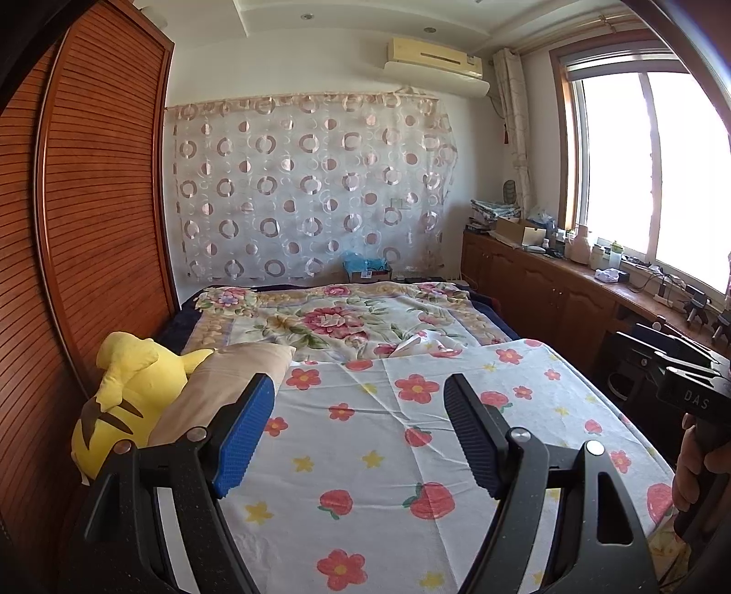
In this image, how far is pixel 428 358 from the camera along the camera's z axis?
1.566 feet

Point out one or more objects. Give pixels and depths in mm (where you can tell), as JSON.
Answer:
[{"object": "flowered sheet", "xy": [375, 439], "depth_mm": 314}, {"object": "folded beige garment", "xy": [219, 382], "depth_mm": 343}, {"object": "yellow plush toy", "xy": [119, 402]}]

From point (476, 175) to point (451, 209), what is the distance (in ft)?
1.287

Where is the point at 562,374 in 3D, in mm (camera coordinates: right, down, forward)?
(368, 122, 401)

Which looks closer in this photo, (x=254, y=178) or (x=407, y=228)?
(x=254, y=178)

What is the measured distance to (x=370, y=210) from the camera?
201.5cm

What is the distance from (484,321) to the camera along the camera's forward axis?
117.4 cm

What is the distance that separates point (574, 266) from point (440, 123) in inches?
56.71

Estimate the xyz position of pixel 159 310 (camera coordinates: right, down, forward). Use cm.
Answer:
(-85.0, 1.6, 99.4)

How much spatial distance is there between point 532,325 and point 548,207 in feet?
3.037

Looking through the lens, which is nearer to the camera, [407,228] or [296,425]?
[296,425]

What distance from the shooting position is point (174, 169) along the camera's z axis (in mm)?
1592

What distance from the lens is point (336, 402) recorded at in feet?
1.238

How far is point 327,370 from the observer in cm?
44.7

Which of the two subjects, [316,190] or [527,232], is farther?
[316,190]

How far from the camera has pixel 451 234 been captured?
7.181ft

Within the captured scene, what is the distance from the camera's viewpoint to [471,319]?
1194 millimetres

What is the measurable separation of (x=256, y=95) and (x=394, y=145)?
1.104m
